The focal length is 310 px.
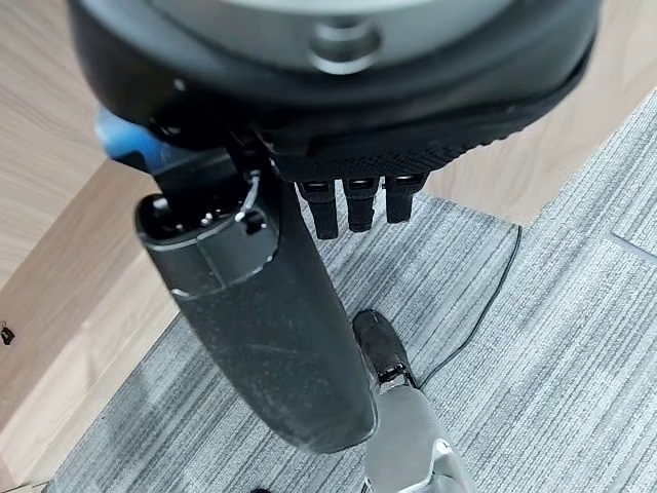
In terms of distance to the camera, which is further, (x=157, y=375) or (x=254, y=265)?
(x=157, y=375)

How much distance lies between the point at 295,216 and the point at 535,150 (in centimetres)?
33.4

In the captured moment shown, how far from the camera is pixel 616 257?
0.532 m

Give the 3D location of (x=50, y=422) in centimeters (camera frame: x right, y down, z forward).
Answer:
(-50.3, 30.2, 56.1)

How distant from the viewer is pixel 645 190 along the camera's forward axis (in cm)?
54.3

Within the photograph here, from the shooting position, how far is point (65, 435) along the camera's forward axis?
573mm

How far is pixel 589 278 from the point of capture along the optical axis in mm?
533

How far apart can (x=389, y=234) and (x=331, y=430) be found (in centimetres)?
51.9

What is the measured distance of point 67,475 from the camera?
0.595m

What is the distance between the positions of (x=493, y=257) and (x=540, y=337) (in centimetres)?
15.4

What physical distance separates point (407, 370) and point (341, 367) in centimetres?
46.5

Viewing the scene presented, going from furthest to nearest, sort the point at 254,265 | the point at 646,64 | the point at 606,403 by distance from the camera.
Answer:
1. the point at 606,403
2. the point at 646,64
3. the point at 254,265

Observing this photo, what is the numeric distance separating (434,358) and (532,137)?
0.381 meters

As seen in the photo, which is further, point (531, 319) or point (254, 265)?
point (531, 319)

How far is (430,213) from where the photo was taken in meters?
0.587

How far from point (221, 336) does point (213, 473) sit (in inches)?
24.19

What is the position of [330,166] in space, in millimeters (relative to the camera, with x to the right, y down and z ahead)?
(1, -19, 66)

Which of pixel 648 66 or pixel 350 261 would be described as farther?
pixel 350 261

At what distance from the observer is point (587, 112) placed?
24.0cm

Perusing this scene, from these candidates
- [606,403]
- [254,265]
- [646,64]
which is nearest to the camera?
[254,265]

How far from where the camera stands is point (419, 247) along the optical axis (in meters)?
0.577

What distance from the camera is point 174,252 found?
5.6 centimetres

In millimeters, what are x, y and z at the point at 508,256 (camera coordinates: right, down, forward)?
(326, -2, 556)
